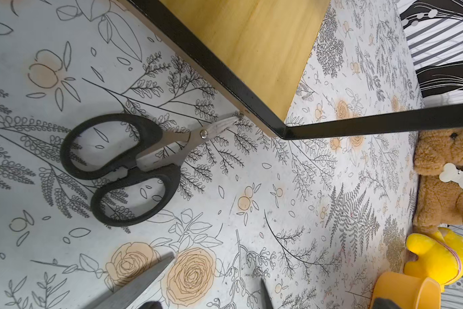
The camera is 15 cm above the tabletop.
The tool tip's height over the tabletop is 9 cm.
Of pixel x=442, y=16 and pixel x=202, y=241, pixel x=202, y=241 is lower.
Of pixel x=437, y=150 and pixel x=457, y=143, pixel x=457, y=143 is higher.
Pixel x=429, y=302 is 5 cm above the tabletop.
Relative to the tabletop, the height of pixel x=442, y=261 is 6 cm.
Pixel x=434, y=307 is 6 cm above the tabletop.
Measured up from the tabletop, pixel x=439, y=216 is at 4 cm.
